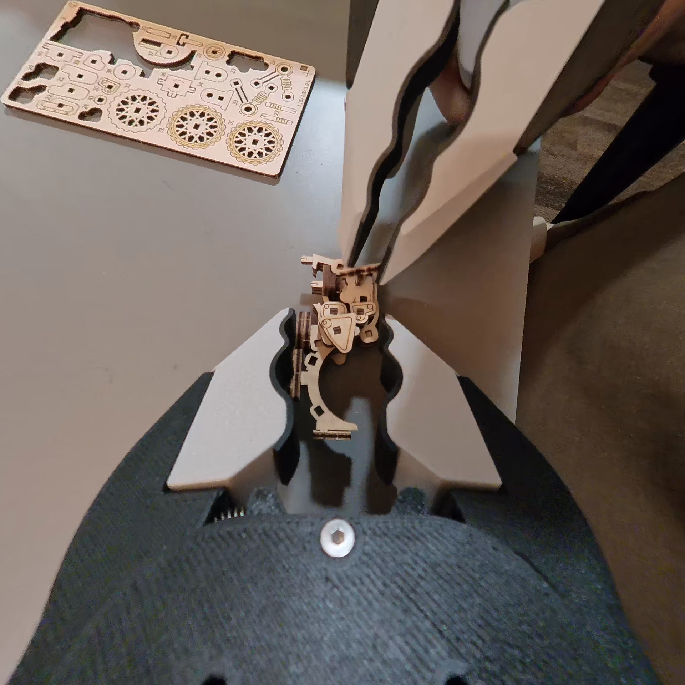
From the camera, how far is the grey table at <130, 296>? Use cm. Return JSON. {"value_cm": 15}
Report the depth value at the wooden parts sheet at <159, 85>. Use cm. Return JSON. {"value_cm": 18}
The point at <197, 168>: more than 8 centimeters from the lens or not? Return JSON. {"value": true}
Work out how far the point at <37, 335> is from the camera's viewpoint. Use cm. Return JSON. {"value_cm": 14}
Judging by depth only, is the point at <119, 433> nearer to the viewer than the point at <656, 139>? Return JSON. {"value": true}
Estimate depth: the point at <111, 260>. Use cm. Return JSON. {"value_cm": 15}
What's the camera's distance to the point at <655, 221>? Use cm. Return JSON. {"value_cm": 18}
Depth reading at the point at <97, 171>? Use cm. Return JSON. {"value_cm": 17}
